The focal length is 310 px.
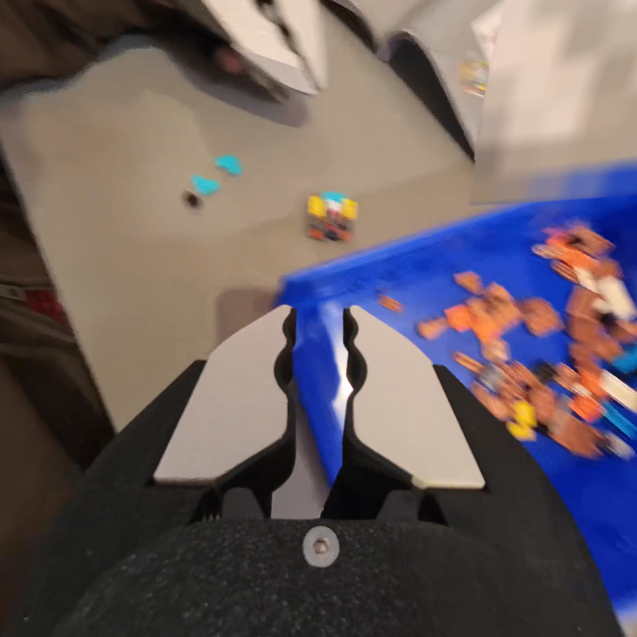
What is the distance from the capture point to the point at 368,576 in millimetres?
45

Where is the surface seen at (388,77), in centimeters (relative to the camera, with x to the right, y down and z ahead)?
(6.2, -21.1, 28.3)

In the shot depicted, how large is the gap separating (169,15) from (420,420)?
36.2cm

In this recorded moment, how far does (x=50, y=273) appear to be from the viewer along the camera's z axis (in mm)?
268

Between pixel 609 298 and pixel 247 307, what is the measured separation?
299 millimetres

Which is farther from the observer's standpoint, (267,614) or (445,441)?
(445,441)

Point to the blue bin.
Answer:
[471,259]

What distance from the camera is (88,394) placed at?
25.5 centimetres

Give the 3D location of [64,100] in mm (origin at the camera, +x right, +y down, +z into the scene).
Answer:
(-216, -184, 273)

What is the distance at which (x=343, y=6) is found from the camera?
0.946 ft

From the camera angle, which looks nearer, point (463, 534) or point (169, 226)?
point (463, 534)

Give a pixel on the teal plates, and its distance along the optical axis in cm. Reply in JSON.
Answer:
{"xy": [205, 184], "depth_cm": 26.3}

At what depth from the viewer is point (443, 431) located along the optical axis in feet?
0.240

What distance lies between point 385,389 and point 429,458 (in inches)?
0.87

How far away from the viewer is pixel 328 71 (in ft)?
0.926

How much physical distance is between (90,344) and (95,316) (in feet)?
0.076

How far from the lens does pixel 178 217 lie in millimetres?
264

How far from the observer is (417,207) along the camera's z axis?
271mm
